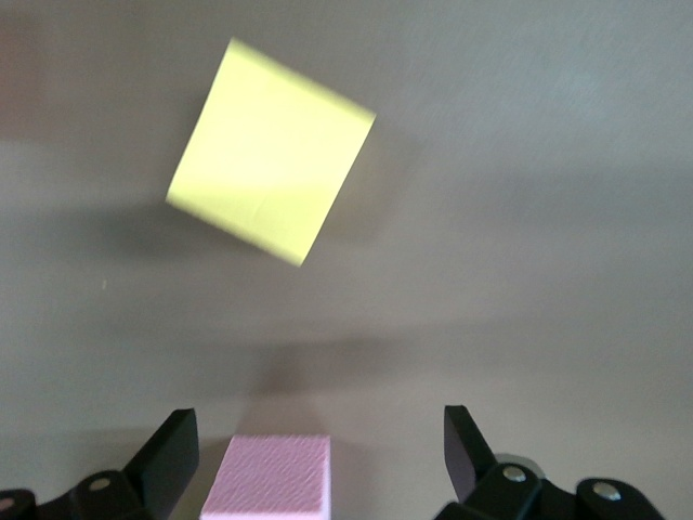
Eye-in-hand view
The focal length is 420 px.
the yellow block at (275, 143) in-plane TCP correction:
Left 0.017m, then up 0.104m.
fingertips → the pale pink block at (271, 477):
0.077m.
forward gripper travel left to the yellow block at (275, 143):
0.005m.
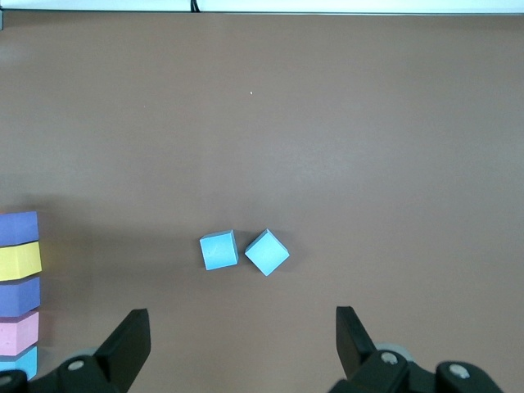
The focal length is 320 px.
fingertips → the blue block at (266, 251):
0.442m.
